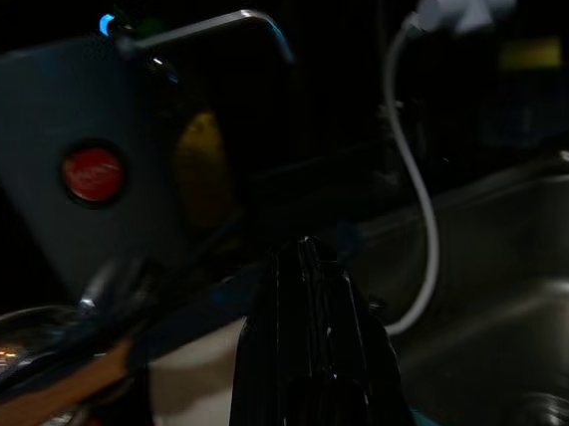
| the surface at 562,191 depth estimate (mm) | 564 |
| the surface at 81,44 depth (from camera) (mm) | 257 |
| the surface at 549,193/the surface at 480,30 closer to camera | surface at 480,30 |
| the surface at 492,308 or the surface at 87,137 farther away | surface at 492,308 |
| the surface at 56,82 distance from viewpoint (mm) | 253 |
| the surface at 81,44 to the surface at 87,137 dist (mm) | 62 |
